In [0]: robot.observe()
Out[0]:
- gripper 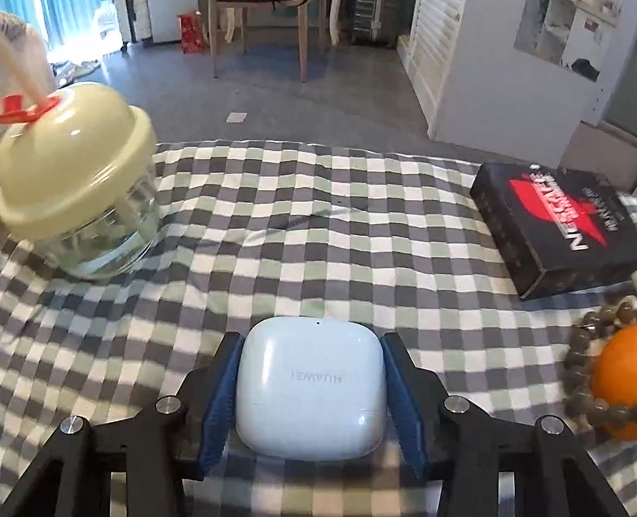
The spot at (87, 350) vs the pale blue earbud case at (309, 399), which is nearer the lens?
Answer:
The pale blue earbud case at (309, 399)
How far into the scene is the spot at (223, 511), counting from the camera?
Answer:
3.5 inches
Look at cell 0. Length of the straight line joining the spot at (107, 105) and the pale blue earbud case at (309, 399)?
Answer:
5.4 inches
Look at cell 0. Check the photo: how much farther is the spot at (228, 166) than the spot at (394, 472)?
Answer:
3.3 inches
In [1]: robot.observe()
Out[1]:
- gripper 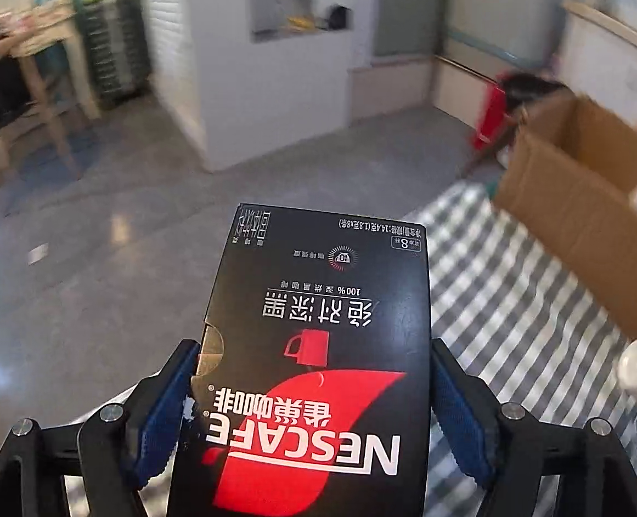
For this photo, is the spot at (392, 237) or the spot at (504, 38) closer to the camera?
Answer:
The spot at (392, 237)
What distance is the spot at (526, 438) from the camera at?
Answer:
2.5 inches
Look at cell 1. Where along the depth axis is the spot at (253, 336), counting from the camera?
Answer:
4.0 inches
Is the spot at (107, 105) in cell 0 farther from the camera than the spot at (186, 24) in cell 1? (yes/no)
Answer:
No
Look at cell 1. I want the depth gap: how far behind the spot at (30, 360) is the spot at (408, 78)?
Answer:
28.9 inches
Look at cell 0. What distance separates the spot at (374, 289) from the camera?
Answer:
5.7 inches
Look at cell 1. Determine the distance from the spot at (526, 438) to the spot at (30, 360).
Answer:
43.7 inches
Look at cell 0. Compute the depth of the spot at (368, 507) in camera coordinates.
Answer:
3.6 inches
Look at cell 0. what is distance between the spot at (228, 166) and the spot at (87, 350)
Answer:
4.9 inches
